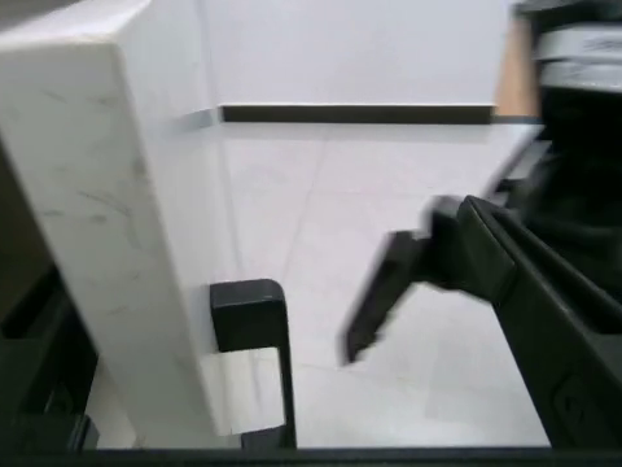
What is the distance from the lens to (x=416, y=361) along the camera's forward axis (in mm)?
739

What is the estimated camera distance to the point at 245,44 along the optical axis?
5.016 ft

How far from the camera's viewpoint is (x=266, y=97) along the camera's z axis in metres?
1.694

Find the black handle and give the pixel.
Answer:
(249, 321)

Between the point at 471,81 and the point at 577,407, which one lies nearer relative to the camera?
the point at 577,407

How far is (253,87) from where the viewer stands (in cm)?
167.0

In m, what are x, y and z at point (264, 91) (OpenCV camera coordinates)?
(-0.188, -0.563, 1.678)

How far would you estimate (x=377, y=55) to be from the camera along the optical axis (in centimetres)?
161.8

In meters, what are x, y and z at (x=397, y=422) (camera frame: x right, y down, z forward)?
(0.132, 0.295, 0.672)

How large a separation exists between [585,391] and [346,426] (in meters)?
0.647

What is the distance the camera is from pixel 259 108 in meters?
1.695

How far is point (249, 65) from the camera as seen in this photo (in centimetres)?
161.5

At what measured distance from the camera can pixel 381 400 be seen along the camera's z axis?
69.7 cm

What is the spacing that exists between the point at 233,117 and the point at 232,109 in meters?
0.054

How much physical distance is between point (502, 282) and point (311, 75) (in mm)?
1683

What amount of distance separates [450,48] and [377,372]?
4.356ft
